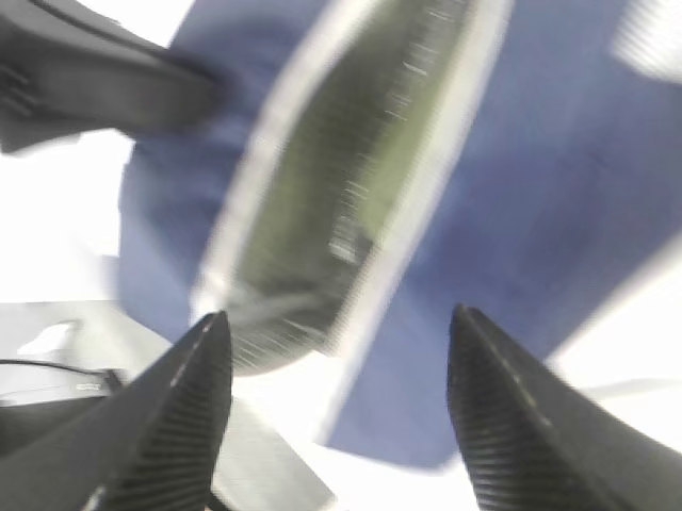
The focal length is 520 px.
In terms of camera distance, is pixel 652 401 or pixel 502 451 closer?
pixel 502 451

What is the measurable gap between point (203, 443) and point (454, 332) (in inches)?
2.14

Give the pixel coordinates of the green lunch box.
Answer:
(341, 181)

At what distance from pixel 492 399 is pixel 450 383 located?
0.026 meters

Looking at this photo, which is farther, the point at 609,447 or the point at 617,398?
the point at 617,398

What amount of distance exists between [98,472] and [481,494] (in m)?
0.069

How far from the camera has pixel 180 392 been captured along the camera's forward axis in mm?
85

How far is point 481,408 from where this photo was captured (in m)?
0.097

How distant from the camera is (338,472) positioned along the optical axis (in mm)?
430

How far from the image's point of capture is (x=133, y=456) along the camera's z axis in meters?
0.067

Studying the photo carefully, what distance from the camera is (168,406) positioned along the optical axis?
8.0cm

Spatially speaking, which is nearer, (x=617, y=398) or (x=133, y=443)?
(x=133, y=443)

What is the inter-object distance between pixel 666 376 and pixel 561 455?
0.217 metres

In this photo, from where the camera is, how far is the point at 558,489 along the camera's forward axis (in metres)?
0.066

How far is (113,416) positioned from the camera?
0.252ft

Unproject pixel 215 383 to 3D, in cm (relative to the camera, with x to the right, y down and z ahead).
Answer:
(-2.5, 2.9, 10.4)

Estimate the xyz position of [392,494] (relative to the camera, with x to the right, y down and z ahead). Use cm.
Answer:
(3.5, 18.7, 38.1)

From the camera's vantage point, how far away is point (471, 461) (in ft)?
0.340
